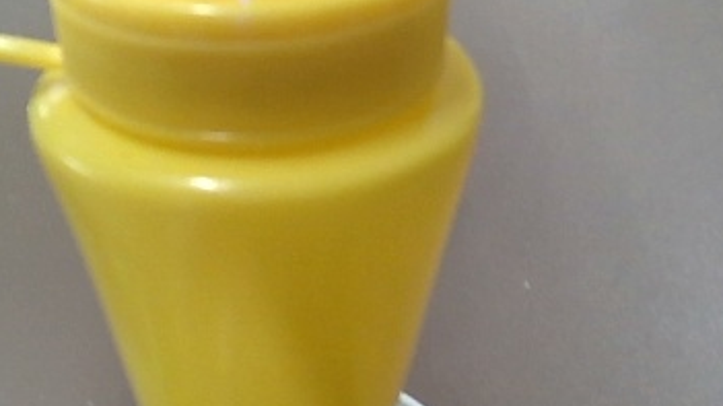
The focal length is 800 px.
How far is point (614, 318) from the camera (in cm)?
30.5
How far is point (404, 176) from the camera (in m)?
0.076
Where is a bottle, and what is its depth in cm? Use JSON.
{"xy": [256, 118], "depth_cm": 7.0}
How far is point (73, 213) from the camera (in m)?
0.081
